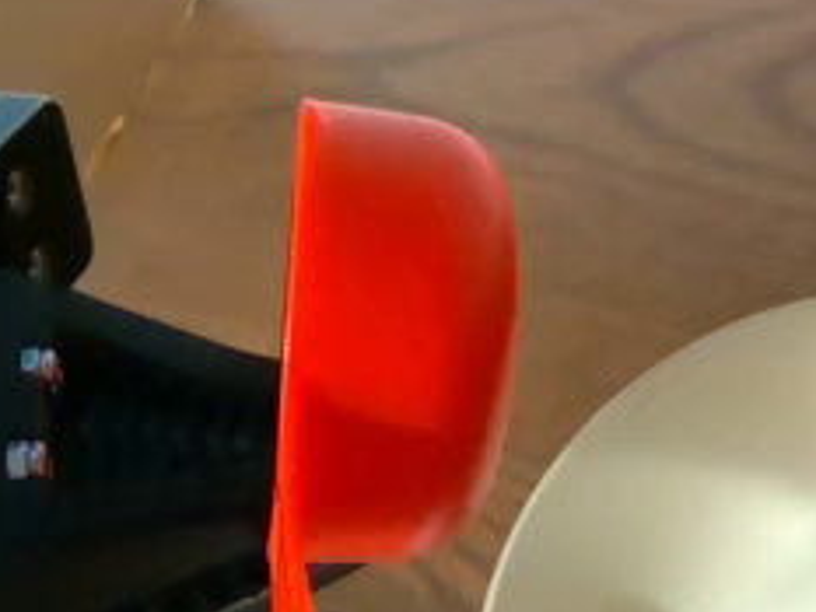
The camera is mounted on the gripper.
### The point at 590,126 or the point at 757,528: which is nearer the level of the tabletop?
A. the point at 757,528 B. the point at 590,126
B.

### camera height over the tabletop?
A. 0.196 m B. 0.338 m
B.

